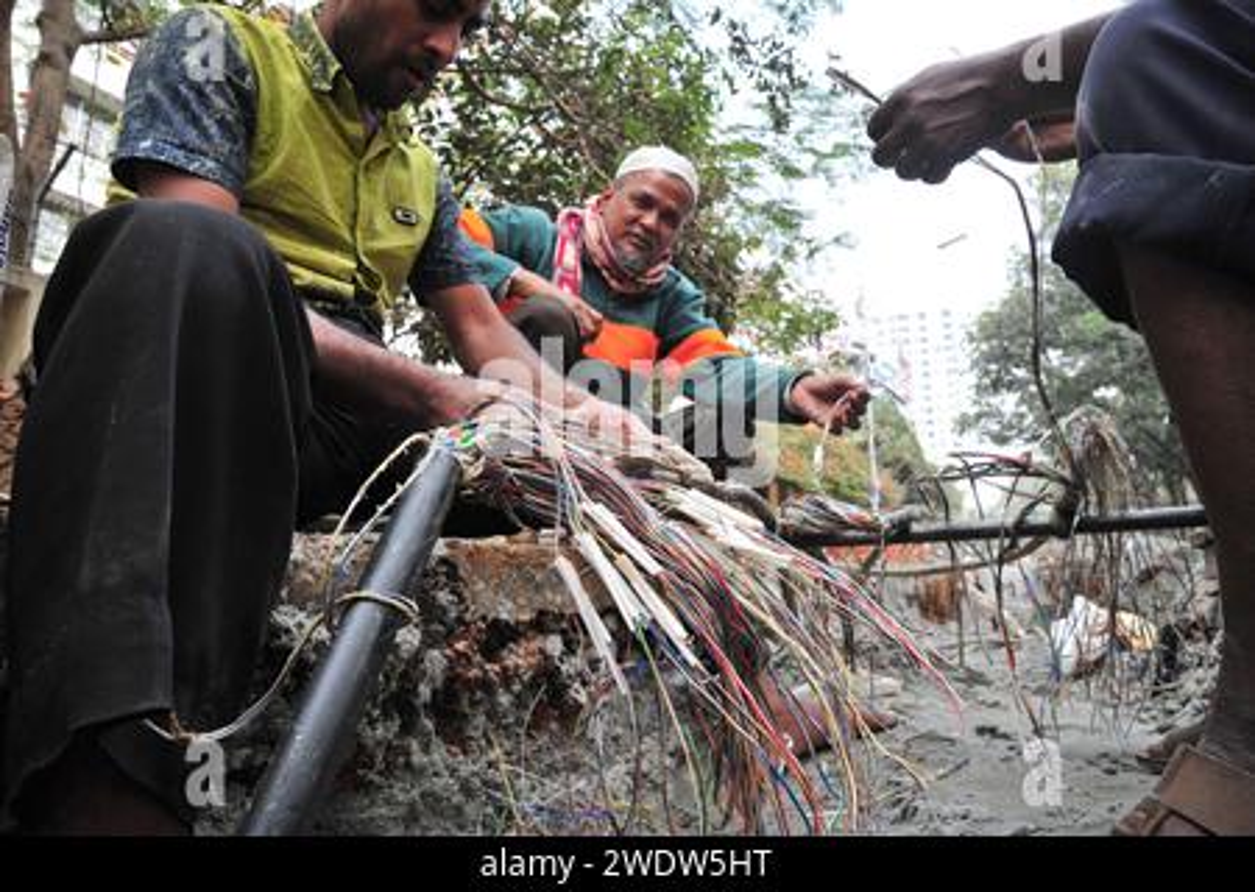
Which one is closer up, the bundle of multicolored wires or the man wearing white cap at (x=637, y=296)? the bundle of multicolored wires
The white knit cap at (x=665, y=165) — how long is it? Round it. Say it as you would aloud. eighteen centimetres
Range to the white knit cap at (x=665, y=165)? Round it. Say it as you would aloud. two hundred eighty-seven centimetres
